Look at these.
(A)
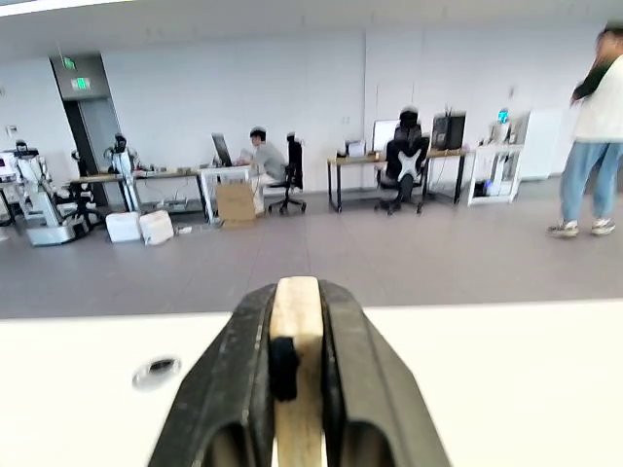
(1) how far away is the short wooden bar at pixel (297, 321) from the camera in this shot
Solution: 7.3 cm
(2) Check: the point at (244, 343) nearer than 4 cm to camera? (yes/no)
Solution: no
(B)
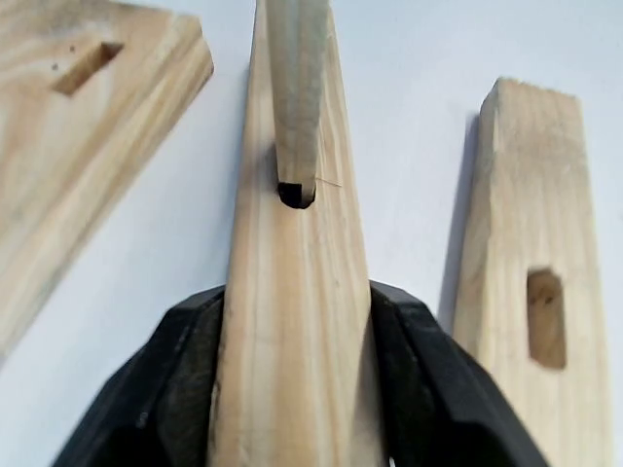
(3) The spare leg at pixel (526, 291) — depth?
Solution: 10.3 cm
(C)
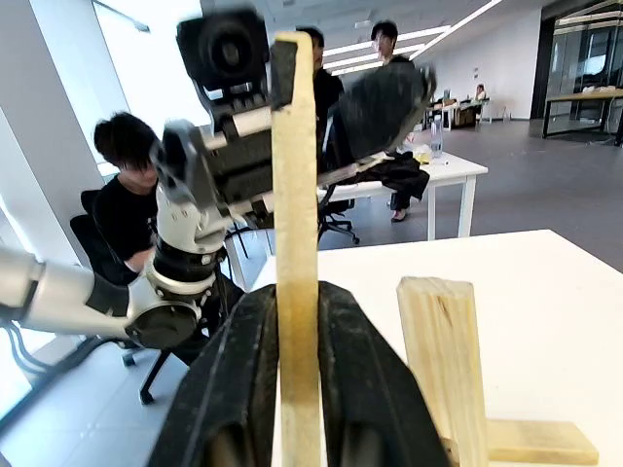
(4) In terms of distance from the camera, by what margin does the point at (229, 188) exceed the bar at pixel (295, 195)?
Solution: 10.0 cm
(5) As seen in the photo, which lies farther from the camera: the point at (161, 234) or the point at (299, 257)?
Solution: the point at (161, 234)
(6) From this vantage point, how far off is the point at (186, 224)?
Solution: 27.2 cm
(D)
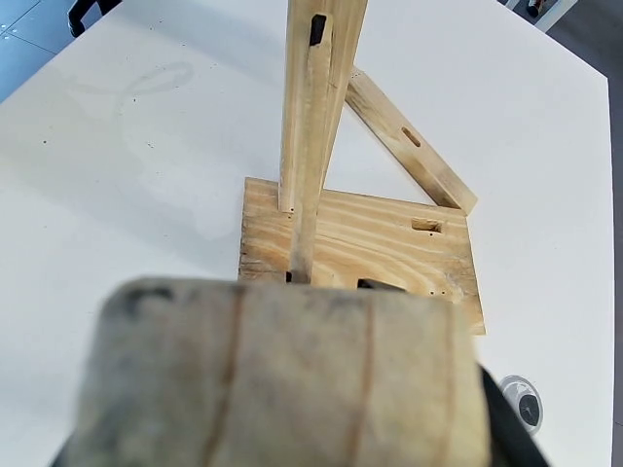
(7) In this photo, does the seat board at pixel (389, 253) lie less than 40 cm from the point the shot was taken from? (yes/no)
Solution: yes
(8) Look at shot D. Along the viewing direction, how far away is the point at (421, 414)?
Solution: 6.4 cm
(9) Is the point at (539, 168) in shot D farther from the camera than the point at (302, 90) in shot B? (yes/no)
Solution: yes
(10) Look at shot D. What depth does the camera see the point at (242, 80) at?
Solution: 30.7 cm
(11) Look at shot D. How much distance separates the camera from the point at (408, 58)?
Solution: 36.4 cm
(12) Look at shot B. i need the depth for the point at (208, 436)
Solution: 6.7 cm
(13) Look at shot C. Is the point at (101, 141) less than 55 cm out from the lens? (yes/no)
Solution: no
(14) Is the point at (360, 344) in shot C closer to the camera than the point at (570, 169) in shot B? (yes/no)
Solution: yes
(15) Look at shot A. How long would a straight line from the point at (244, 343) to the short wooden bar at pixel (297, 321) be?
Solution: 1.4 cm
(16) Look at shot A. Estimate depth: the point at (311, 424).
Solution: 7.5 cm
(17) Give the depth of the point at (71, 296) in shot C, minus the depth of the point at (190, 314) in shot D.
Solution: 21.8 cm
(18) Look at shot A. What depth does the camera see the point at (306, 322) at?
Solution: 7.3 cm
